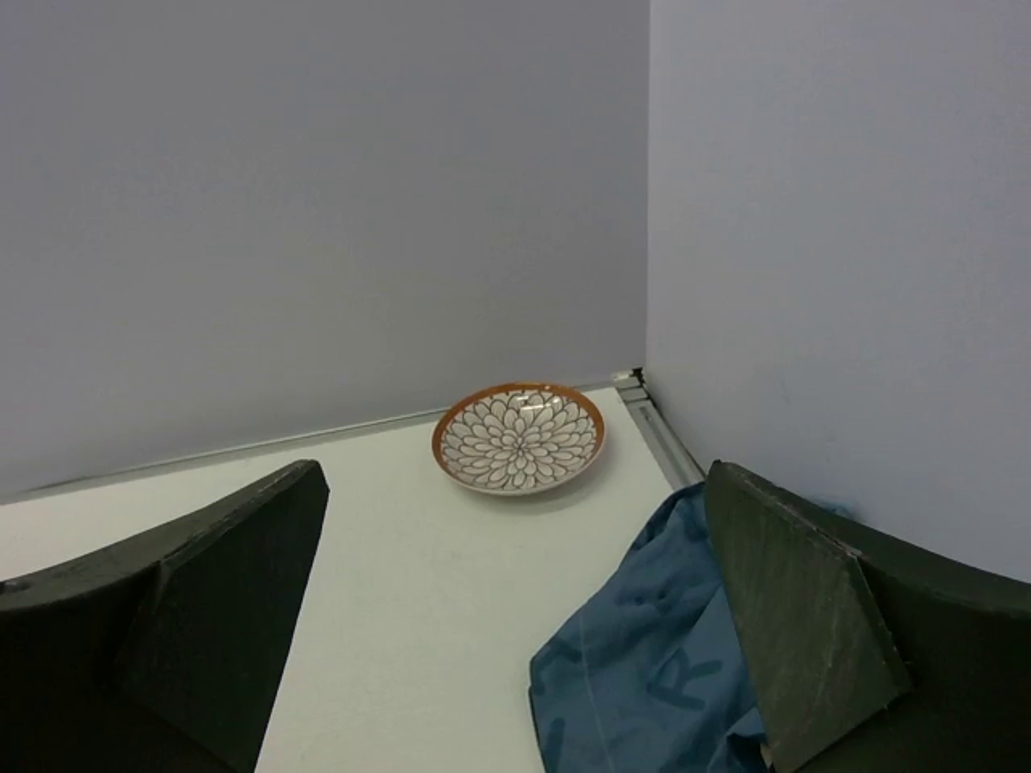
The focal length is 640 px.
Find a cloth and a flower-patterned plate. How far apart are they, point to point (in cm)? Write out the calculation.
Cloth: at (638, 683), depth ≈ 51.3 cm
Flower-patterned plate: at (513, 438), depth ≈ 78.0 cm
Offset in the image plane ≈ 20.3 cm
Depth offset = 78.0 − 51.3 = 26.7 cm
Total distance = √(offset in the image plane² + depth offset²) = √(20.3² + 26.7²) = 33.5 cm
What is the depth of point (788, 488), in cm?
56.8
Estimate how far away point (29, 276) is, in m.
0.681
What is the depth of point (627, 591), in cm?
55.3
